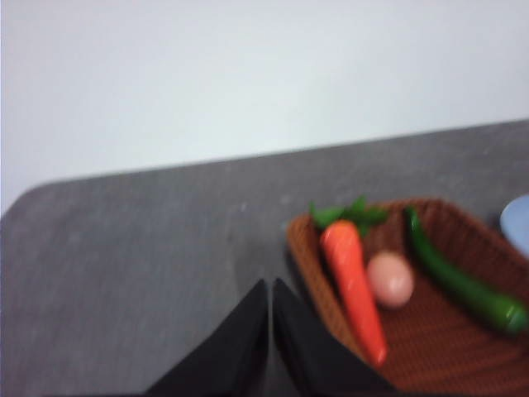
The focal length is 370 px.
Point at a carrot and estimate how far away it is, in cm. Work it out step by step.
Position in the image: (340, 239)
Endpoints: (333, 223), (383, 360)
Span in the image = √((383 − 333)² + (360 − 223)²) = 146 px
Physical span ≈ 13.7 cm
Distance = focal length × physical span ÷ span in the image = 370 × 13.7 ÷ 146 = 34.7 cm
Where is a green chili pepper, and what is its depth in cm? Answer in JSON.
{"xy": [500, 310], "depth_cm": 30.8}
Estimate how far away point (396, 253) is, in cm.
43.0
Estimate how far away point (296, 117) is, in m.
0.73
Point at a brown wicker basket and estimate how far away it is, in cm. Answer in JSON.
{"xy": [443, 351], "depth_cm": 31.6}
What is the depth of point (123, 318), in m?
0.39
